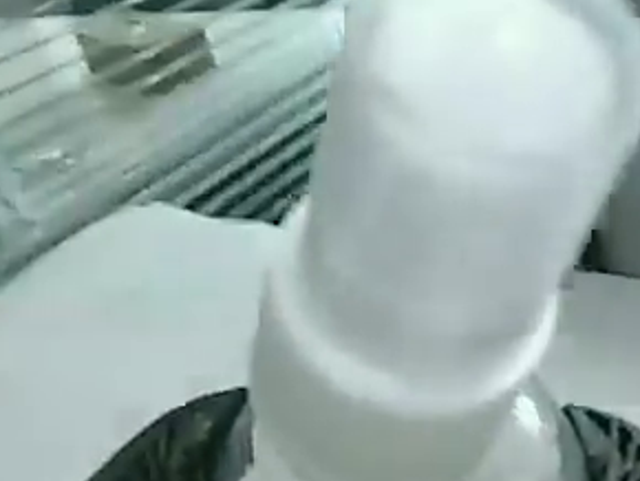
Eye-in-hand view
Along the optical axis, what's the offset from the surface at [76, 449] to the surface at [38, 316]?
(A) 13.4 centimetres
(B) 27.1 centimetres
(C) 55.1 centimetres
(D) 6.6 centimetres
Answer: A
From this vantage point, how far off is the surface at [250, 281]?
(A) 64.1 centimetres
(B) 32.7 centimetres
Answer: A
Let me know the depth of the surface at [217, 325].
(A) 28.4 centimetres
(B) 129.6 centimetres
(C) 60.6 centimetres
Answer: C
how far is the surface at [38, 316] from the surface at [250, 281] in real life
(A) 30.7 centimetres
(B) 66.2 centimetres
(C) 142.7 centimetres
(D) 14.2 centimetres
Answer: D
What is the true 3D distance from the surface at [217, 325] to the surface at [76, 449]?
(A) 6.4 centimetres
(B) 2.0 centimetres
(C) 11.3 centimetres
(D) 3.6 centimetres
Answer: C
